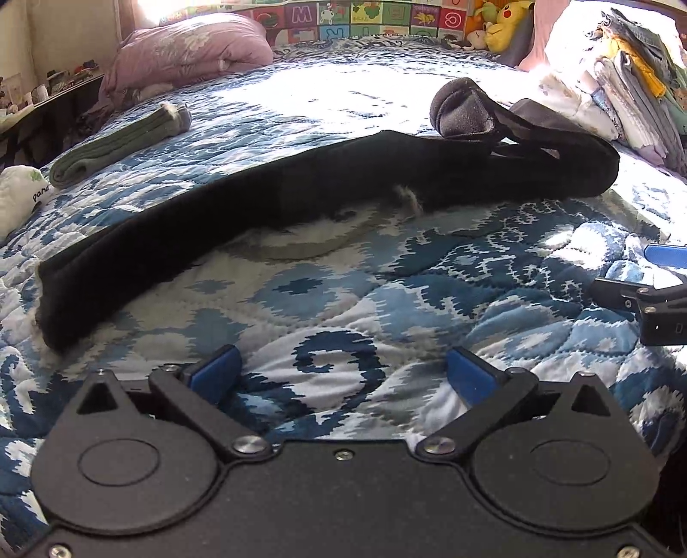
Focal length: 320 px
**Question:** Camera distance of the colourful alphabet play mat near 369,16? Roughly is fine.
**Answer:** 133 centimetres

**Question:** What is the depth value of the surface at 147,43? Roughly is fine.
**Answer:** 80 centimetres

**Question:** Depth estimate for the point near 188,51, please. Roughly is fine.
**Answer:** 87 centimetres

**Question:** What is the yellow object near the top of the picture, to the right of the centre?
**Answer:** It is a yellow plush toy that resembles Pikachu.

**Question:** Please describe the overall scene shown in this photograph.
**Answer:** The photograph shows a bed covered with a blue and white patterned quilt, with a long black garment or strip of fabric lying across it. A rolled grey-green cloth lies to the left, a pile of clothes is at the upper right, and a pink bundle of bedding and a colourful alphabet panel are at the back. Parts of a dark gripper with blue pads are visible in the foreground.

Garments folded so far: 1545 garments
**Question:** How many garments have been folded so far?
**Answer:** 1545 garments

